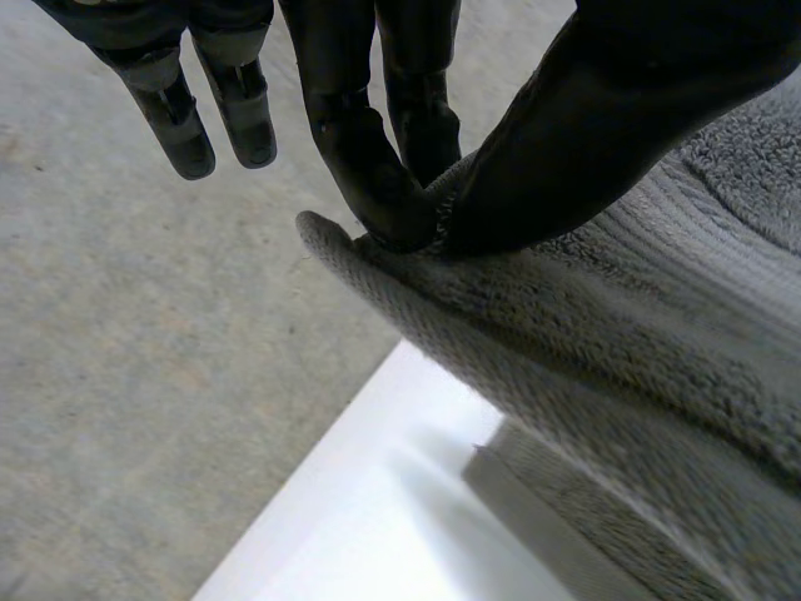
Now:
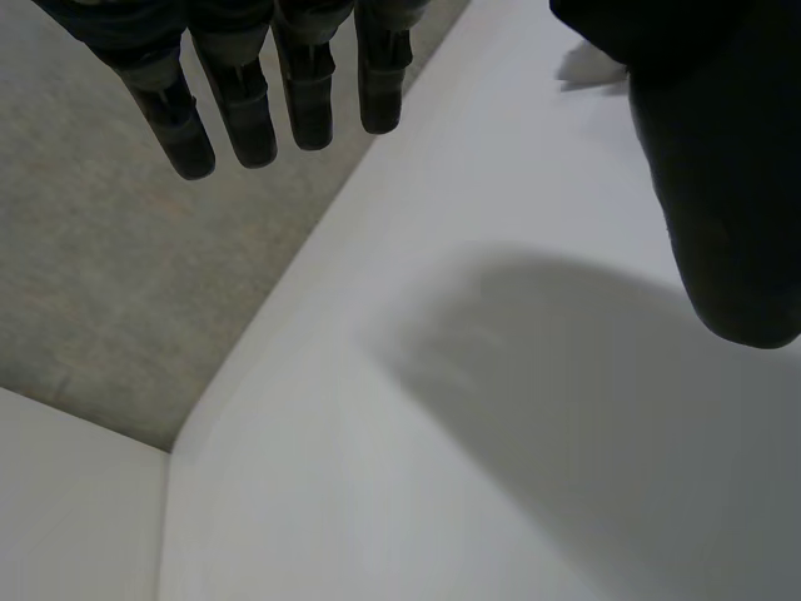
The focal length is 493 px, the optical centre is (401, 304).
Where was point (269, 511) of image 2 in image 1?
out of view
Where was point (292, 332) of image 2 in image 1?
[301, 559]
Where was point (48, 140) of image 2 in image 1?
[74, 301]
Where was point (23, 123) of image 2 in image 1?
[53, 283]
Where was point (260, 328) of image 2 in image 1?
[266, 531]
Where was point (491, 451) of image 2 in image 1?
out of view
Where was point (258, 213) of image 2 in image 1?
[283, 388]
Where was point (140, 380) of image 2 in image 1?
[113, 582]
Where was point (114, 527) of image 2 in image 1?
out of view
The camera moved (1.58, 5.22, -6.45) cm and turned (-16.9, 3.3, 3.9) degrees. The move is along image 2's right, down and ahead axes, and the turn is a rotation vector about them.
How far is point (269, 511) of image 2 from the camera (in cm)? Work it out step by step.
Same point in image 1: out of view, so can't triangulate
Depth ≈ 30.0 cm
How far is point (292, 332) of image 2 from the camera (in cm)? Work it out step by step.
Same point in image 1: (301, 559)
Lens distortion: small
With the camera's turn undone = (301, 559) rotated by (16.9, -3.3, -3.9) degrees = (294, 403)
Disparity in y = 403 − 332 = 71 px
Pixels from centre = 403 − 304 = 99 px
Depth = (focal length × move down − pixels from centre × move ahead) / disparity = (493 × 5.22 − 99 × (-6.45)) / 71 = (2573.46 − (-638.55)) / 71 = 3212.01 / 71 = 45.2 cm
